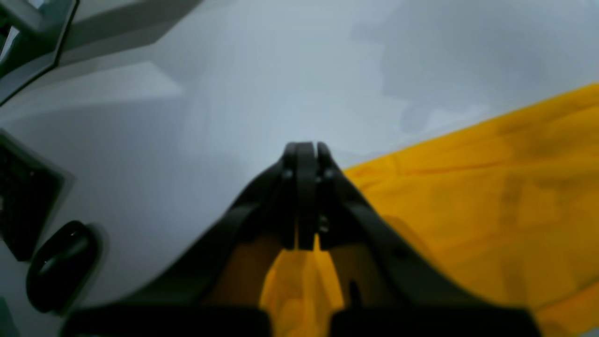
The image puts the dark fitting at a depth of 0.280 meters.
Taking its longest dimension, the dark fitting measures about 0.108 meters.
